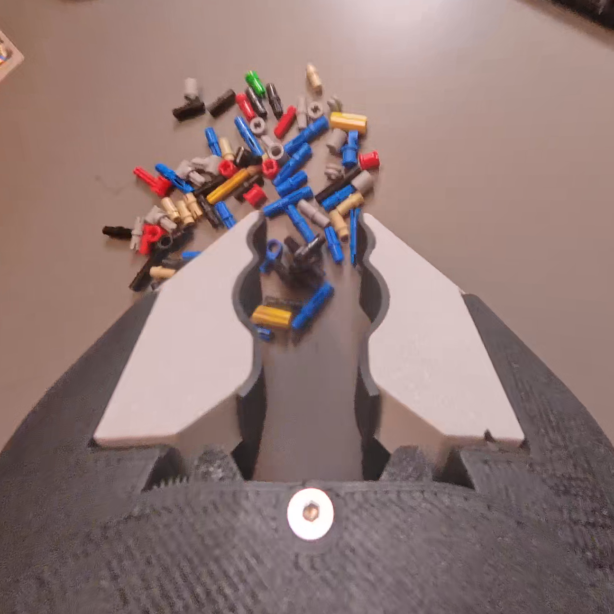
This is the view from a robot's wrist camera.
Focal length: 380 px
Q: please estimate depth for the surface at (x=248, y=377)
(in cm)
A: Roughly 7.6 centimetres from the viewpoint.
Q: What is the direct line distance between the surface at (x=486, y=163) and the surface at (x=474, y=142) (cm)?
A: Close to 1.1 centimetres.
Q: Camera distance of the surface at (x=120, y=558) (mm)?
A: Maybe 51 millimetres.
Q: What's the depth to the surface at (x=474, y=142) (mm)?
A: Approximately 157 millimetres.
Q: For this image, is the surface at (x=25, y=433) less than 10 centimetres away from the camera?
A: Yes
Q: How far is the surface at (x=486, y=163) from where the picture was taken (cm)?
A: Maybe 15.6 centimetres.
